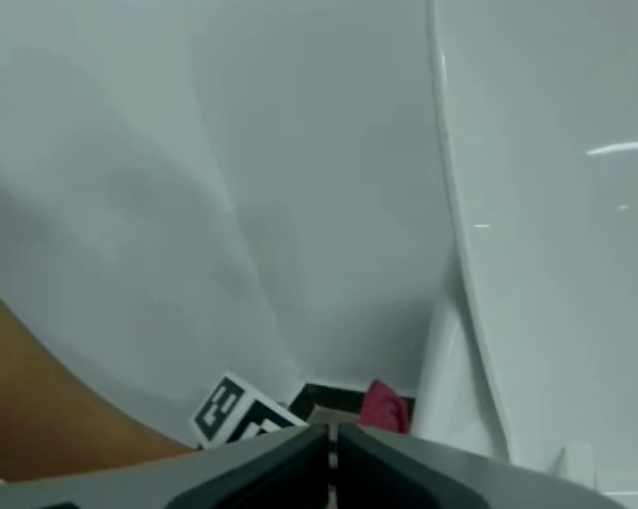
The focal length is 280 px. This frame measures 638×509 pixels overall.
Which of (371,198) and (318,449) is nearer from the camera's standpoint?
(318,449)

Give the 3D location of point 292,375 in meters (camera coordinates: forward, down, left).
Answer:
(0.679, 0.313, 0.073)

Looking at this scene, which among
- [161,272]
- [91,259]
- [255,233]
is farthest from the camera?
[255,233]

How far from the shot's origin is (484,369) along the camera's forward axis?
0.11m

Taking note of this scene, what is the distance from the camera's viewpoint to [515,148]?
0.329 feet

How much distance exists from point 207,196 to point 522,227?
1.945 ft

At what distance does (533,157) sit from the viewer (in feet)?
0.33

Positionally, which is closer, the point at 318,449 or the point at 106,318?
the point at 318,449

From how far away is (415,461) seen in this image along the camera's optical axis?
6.4 centimetres

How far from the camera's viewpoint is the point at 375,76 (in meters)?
0.41

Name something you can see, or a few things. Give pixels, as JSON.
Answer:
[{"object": "cloth", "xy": [382, 406]}]

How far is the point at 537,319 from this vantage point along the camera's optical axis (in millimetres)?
101

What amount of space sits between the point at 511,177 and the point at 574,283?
2.28 inches

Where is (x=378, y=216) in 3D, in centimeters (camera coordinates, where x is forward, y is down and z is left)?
(48.2, -6.7, -10.4)

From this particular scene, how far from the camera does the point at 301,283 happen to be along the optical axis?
607mm

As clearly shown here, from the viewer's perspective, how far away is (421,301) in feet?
1.61

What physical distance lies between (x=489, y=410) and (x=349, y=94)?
0.47 meters

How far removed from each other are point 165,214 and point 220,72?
1.051ft
